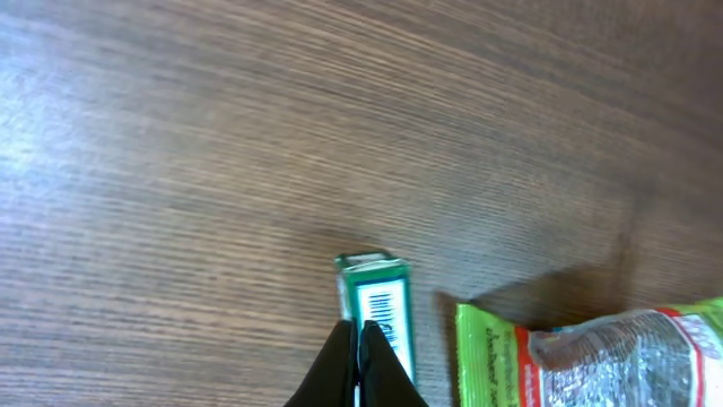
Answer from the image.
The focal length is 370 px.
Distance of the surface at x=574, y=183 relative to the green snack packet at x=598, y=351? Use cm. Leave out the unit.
9
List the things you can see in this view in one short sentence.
A small green box with a barcode and a shiny packet with green and red edges lie on a brown wooden surface, with black gripper tips at the bottom.
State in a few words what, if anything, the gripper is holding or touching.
Possibly touching the small green box.
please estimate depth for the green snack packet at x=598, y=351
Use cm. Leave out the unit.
15
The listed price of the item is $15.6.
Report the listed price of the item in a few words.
$15.6
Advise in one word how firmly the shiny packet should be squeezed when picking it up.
Gently
